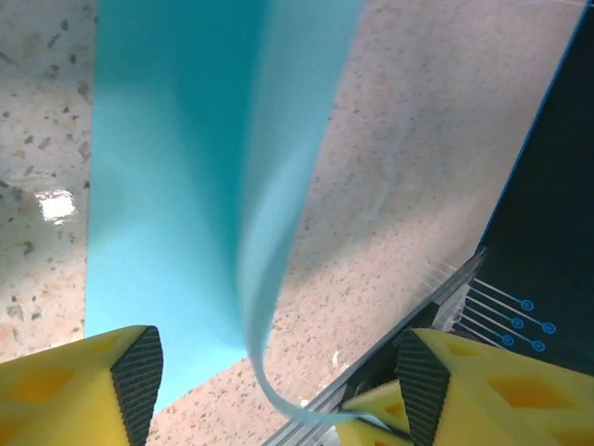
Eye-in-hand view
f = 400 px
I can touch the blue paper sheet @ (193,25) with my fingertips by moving two centimetres left, seven centimetres up and five centimetres forward.
